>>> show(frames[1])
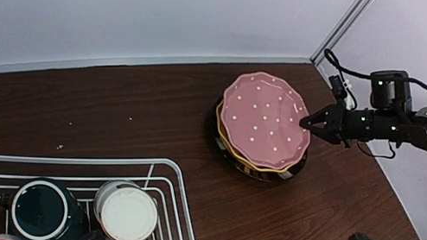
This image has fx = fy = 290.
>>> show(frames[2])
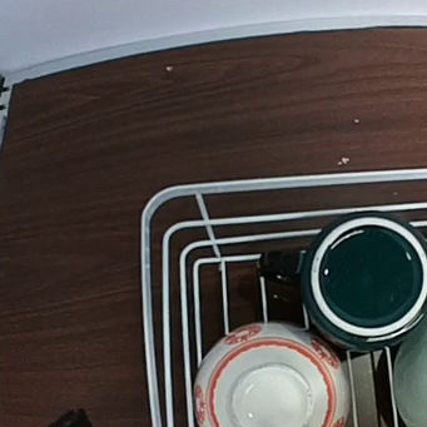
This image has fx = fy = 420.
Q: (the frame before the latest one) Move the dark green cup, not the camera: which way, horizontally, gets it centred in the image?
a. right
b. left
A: a.
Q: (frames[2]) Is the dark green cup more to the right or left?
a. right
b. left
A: a.
